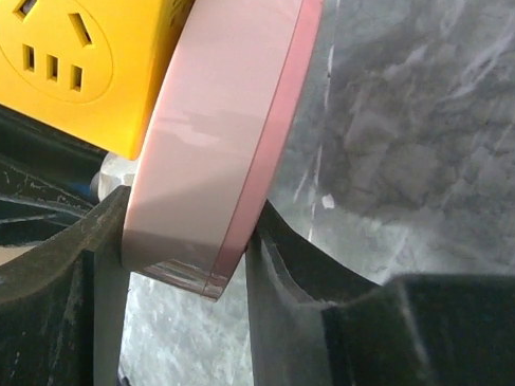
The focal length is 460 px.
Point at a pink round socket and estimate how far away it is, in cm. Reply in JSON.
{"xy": [217, 123], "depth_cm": 9.8}
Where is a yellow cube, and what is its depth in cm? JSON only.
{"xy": [69, 5], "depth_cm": 9.3}
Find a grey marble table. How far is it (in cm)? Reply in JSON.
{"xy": [471, 100], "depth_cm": 12.7}
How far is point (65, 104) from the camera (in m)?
0.111
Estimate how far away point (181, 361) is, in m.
0.322
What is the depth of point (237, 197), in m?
0.101
